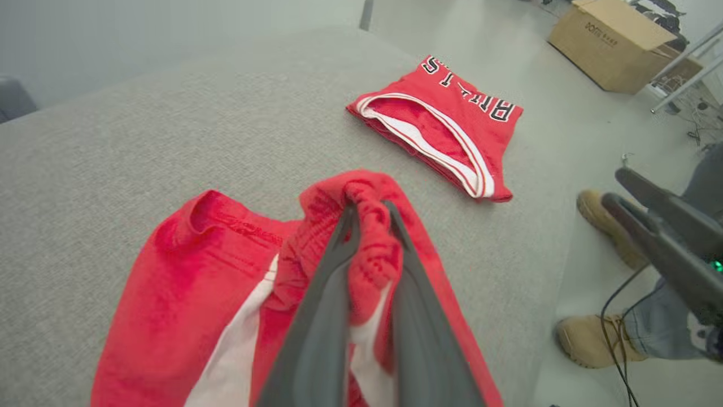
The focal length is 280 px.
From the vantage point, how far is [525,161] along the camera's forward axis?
36.5cm

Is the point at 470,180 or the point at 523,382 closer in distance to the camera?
the point at 523,382

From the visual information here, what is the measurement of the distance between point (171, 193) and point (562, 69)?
2210mm

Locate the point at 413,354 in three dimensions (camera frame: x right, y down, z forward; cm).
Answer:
(1.1, 3.3, 5.5)

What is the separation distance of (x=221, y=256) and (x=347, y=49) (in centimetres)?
36.1

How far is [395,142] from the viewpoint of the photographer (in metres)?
0.29

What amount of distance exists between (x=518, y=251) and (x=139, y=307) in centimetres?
30.6

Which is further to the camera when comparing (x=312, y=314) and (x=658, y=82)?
(x=658, y=82)

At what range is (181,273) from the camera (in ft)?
0.53

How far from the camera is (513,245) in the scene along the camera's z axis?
0.901 feet

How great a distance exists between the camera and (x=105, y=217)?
18.1 centimetres

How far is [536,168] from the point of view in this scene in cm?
36.6

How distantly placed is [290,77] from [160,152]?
0.17m

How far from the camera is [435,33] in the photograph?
1.63m

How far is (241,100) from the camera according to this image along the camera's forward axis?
28.7cm

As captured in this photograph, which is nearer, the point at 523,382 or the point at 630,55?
the point at 523,382

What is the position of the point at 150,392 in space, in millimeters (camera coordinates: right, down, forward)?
(-103, 97, 127)

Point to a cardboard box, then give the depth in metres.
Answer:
[613, 42], 1.508 metres
